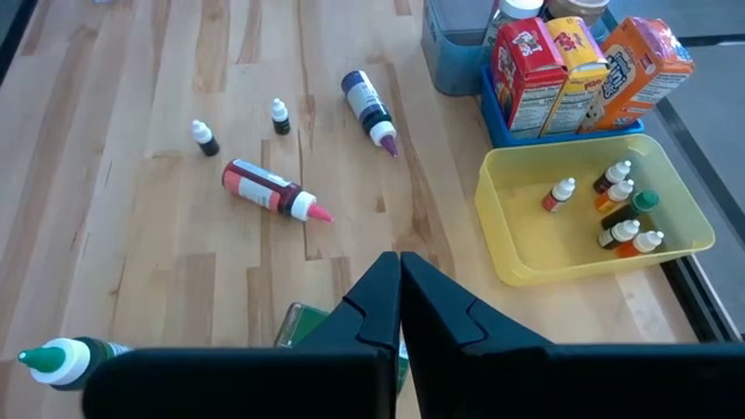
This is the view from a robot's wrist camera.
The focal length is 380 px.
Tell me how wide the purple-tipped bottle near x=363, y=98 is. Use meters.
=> Roughly 0.034m.
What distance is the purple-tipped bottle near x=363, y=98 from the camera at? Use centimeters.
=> The camera is 43.1cm from the purple-tipped bottle near x=363, y=98.
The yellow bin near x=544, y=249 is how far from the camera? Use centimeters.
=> It's 38.7cm away.
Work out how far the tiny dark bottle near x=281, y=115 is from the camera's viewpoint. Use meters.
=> Estimated at 0.419m.
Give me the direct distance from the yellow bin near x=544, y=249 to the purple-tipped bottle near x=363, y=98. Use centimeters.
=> Approximately 25.5cm.
